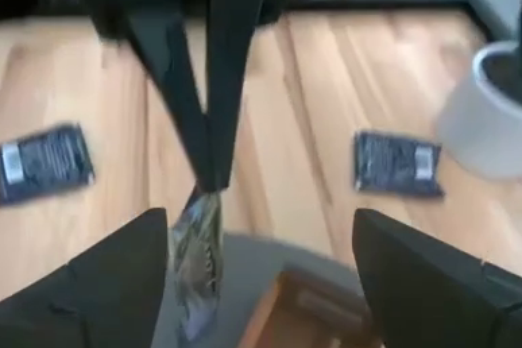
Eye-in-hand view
Question: Gripper stays still; the white pot at (499, 136) moves. Left or right in the image to align?
Answer: Left

Question: is the robot's hand on the left or right of the wooden tray at (310, 344) in this shot?
Answer: Left

Question: With the white pot at (499, 136) as the fixed target, is the wooden tray at (310, 344) moved down or up in the image?
Answer: Up

